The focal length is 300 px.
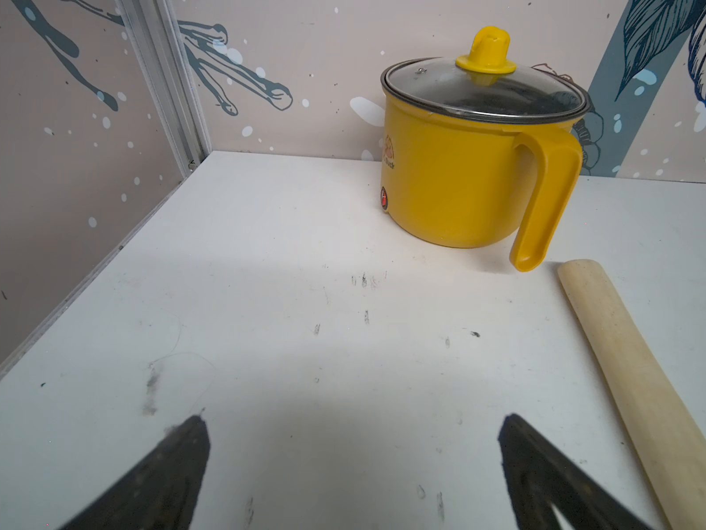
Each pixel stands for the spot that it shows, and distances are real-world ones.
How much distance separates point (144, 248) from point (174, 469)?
26.6 cm

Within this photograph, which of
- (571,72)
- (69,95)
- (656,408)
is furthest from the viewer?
(571,72)

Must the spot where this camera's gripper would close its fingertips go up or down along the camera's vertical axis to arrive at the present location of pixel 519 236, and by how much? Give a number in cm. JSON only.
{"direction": "up", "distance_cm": 6.9}

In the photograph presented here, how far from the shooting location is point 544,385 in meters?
0.204

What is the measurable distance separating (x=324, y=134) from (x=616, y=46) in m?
0.374

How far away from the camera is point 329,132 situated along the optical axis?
438 mm

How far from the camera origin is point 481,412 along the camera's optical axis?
191mm

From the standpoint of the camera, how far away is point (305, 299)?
248mm

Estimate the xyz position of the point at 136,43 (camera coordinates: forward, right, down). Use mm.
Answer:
(353, -263, -251)

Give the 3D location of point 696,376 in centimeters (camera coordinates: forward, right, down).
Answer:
(21.2, 24.3, 7.4)

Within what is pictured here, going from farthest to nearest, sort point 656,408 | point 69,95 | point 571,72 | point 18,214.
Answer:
point 571,72 > point 69,95 > point 18,214 > point 656,408

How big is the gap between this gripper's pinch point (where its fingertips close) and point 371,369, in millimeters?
115

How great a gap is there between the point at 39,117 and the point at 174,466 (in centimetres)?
34.8

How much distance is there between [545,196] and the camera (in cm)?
20.5

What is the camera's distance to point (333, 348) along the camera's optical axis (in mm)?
218

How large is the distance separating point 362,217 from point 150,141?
306 mm

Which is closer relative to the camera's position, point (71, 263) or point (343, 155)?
point (71, 263)

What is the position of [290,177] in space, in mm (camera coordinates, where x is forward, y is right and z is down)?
(380, -81, -105)

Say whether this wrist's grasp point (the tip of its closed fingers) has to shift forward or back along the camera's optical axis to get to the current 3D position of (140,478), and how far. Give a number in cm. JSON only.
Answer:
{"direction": "back", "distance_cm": 2.7}

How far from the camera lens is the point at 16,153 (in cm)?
25.1

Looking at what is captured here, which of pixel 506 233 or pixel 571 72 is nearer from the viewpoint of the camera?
pixel 506 233

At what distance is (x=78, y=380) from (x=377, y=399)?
7.80 inches

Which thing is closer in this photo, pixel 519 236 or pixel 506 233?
pixel 519 236

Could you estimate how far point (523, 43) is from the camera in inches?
14.03

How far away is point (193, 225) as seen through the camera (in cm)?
31.1

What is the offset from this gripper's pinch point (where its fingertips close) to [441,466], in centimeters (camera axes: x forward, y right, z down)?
(7.4, 5.0, 5.8)

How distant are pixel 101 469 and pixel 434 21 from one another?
482 mm
